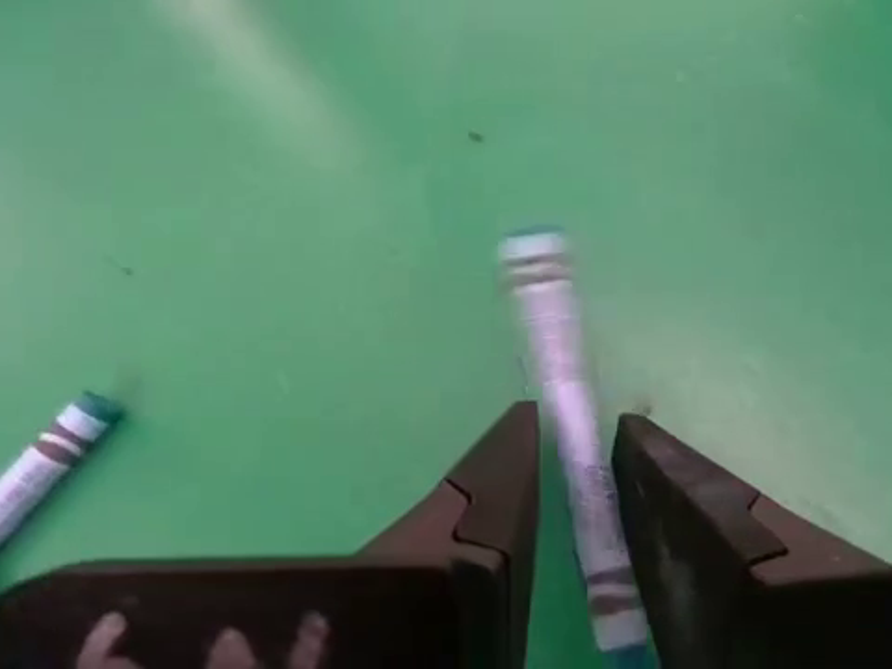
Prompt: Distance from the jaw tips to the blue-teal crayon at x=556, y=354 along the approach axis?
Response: 1.1 cm.

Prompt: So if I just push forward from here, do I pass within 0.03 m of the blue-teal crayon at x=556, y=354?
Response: Yes.

